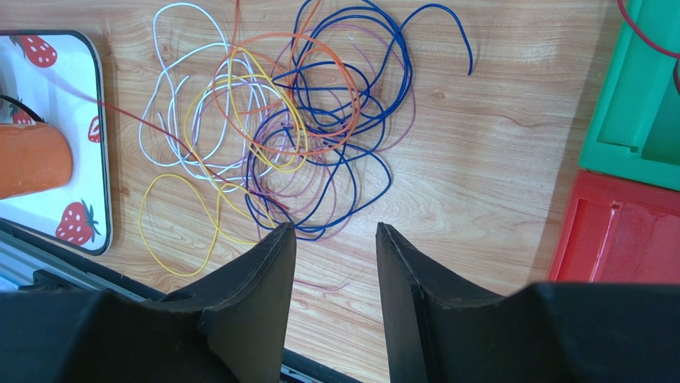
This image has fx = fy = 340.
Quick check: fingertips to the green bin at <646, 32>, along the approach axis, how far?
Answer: 0.084 metres
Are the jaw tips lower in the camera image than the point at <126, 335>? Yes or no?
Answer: No
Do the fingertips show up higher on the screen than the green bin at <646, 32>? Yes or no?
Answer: No
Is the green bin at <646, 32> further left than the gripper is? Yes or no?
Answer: No
